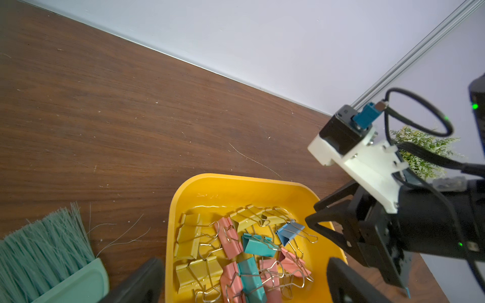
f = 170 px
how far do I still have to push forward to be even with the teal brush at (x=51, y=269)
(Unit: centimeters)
About 3.9cm

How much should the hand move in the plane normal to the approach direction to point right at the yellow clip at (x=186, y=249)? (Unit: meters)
0.071m to the left / 0.098m down

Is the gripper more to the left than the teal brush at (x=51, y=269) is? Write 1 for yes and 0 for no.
0

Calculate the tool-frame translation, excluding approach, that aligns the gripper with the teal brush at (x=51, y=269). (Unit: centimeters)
18.3cm to the left / 6.9cm down

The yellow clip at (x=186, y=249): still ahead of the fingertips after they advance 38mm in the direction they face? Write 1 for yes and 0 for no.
1

